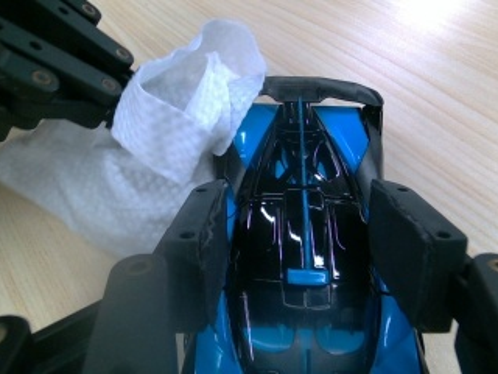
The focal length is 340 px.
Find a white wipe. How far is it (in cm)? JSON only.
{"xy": [114, 183], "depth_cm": 14.0}
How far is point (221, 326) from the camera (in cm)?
8.1
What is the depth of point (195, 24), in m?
0.232
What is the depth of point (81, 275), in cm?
12.8
